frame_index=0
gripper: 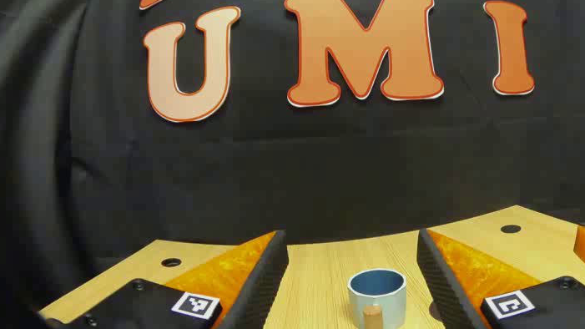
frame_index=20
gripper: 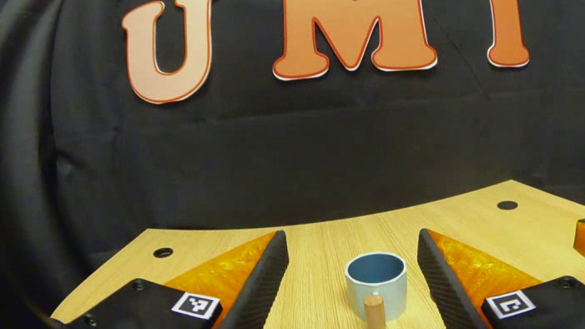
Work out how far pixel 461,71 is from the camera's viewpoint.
~55.8 cm

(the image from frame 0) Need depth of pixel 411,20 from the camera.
~57.6 cm

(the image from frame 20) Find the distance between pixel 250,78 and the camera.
~62.2 cm

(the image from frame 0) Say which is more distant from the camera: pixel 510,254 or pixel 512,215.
Pixel 512,215

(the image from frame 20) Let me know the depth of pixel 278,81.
~61.6 cm

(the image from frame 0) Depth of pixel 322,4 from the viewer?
~61.1 cm

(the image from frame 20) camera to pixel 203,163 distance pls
~69.6 cm

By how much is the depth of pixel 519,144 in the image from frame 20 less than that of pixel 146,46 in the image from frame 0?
12.7 cm

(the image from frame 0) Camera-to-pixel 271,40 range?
~64.9 cm

